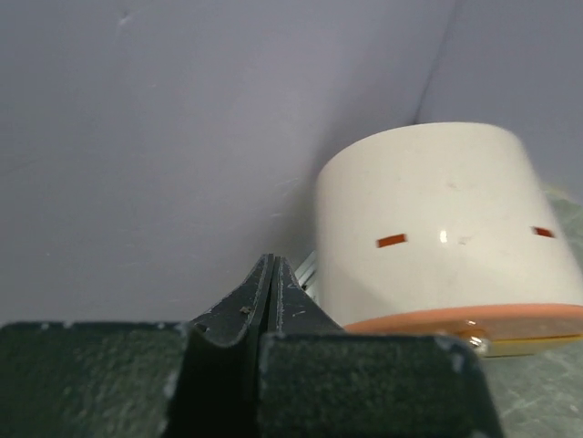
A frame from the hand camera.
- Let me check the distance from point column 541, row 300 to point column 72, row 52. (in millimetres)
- Just about 292 mm.
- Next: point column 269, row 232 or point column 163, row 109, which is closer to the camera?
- Point column 163, row 109 is nearer.
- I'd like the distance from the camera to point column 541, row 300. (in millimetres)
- About 231 mm from the camera.
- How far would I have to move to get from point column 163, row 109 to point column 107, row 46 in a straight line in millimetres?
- I get 44 mm.
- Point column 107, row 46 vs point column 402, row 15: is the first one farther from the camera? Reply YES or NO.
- NO
